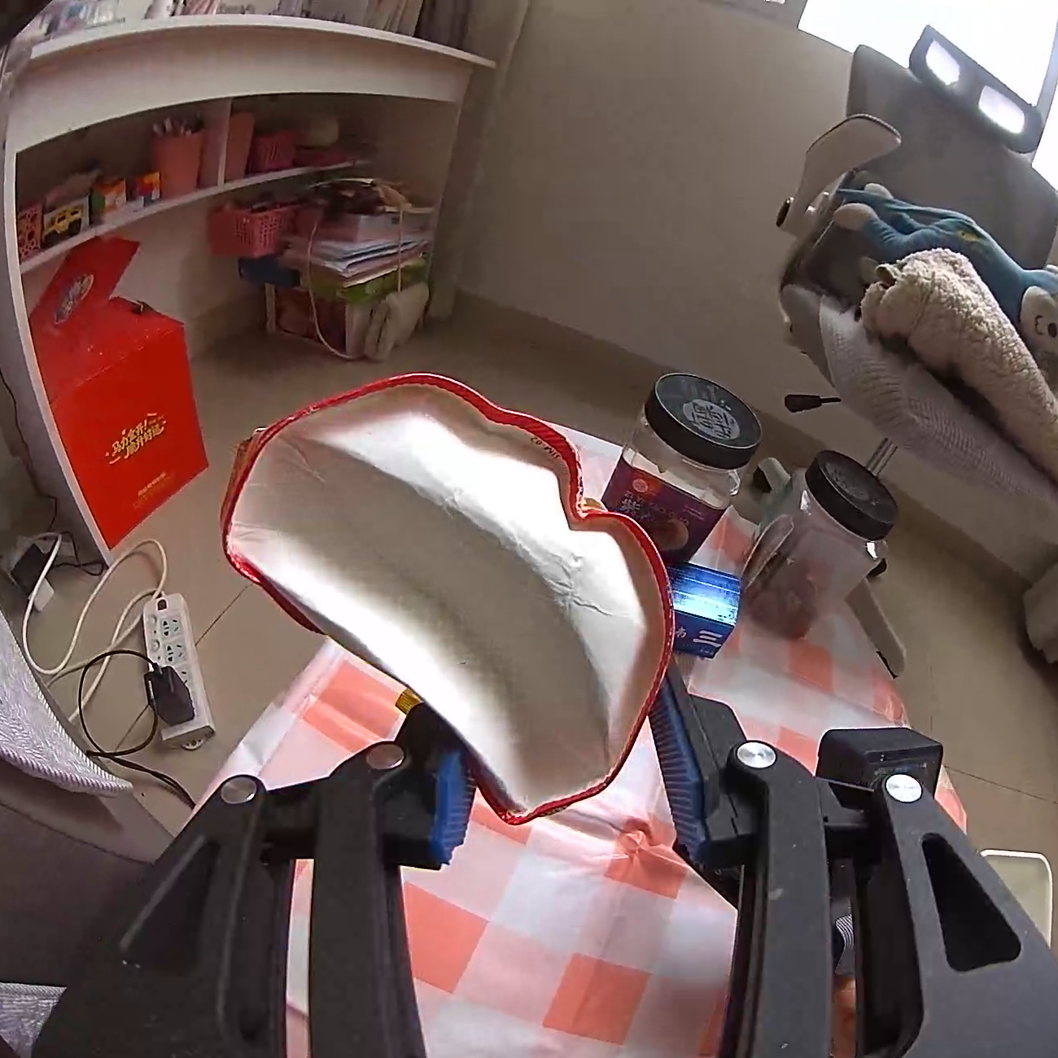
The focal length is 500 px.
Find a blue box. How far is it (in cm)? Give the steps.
Pixel: (705, 596)
Endpoints: (704, 567), (704, 657)
Size in pixels = 657 − 567 = 90 px
Real size ≈ 7.5 cm
Distance = focal length × real size / size in pixels = 500 × 7.5 / 90 = 41.7 cm
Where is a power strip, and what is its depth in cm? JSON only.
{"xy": [167, 630], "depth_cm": 49.0}
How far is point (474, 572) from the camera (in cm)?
8.2
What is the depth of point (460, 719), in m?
0.081
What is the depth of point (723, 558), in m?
0.497
